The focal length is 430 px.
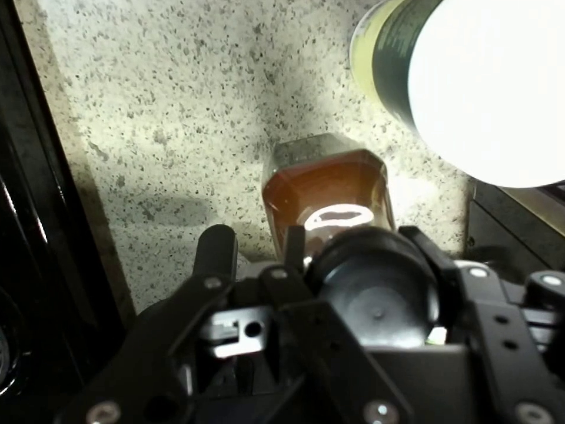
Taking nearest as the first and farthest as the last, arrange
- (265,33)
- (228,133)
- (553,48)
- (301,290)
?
(301,290) < (553,48) < (265,33) < (228,133)

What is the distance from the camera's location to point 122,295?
1.441 feet

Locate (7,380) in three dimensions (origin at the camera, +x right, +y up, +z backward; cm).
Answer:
(-26.0, -15.9, -40.5)

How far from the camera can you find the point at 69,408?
0.078m

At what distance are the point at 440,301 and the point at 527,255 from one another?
0.659 feet

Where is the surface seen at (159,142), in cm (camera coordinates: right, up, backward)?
(-10.9, 6.1, -38.1)

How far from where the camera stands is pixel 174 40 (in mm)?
349

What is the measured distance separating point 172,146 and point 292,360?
1.040 ft

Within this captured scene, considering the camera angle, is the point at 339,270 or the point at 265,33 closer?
the point at 339,270

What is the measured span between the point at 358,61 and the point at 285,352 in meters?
0.253

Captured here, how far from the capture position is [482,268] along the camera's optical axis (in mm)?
132

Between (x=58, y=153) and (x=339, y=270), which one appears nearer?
(x=339, y=270)

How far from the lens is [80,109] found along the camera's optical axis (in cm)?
36.9

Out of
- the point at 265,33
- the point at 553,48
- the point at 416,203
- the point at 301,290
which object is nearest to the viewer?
the point at 301,290

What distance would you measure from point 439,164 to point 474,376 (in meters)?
0.329

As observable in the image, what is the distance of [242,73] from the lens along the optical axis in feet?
1.179

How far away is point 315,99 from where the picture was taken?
369 mm

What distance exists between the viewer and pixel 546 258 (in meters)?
0.276

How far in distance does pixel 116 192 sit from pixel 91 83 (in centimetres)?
9.8

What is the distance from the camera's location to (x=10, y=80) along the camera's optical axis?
0.326m

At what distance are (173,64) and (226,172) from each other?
0.101 metres

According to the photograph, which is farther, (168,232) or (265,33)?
(168,232)

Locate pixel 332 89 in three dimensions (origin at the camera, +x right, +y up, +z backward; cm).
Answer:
(4.2, 10.3, -36.5)
